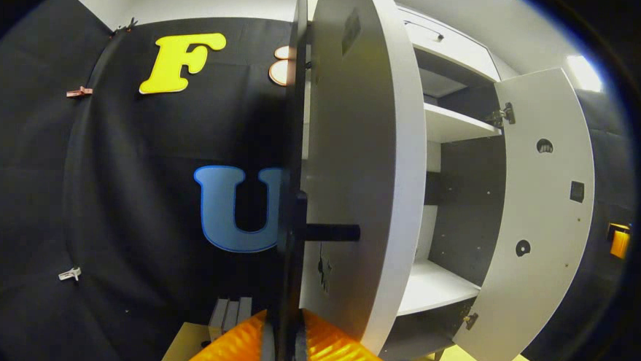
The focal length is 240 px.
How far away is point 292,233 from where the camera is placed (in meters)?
0.10

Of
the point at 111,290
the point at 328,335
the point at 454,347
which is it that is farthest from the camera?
the point at 111,290

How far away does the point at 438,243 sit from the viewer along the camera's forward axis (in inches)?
27.90

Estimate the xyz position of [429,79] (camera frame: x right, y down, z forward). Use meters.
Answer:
(0.323, -0.336, 0.569)

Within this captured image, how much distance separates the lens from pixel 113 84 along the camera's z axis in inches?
19.94

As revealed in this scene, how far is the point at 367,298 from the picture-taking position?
94 millimetres

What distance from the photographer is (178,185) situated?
0.63 metres

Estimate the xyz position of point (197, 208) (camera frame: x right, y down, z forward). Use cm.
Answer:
(-37.7, 9.4, 65.6)

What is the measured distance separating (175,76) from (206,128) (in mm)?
260

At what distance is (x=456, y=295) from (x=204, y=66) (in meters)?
1.07

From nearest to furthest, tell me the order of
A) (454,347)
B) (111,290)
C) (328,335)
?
(328,335) → (454,347) → (111,290)

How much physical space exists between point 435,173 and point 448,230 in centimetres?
21.6

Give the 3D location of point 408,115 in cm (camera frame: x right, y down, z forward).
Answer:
(3.5, -3.0, 8.6)

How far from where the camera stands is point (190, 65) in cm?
63.0

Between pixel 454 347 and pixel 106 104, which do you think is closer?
pixel 454 347

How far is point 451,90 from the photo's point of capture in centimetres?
62.2

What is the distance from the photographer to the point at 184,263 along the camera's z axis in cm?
63.8

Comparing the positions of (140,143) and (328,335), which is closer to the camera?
(328,335)

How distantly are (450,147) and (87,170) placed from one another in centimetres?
118.2

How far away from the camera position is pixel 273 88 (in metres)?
0.73

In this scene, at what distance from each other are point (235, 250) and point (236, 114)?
0.50 metres

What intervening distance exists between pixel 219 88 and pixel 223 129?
166mm
